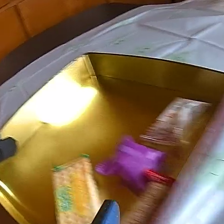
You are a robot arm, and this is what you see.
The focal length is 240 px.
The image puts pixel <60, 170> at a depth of 27.0 centimetres.
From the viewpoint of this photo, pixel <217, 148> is 24.3 centimetres away.
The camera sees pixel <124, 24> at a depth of 61.3 centimetres.
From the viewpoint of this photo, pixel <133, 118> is 32.4 centimetres away.
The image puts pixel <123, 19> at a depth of 64.8 centimetres.
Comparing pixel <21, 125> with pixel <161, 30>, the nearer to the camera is pixel <21, 125>.
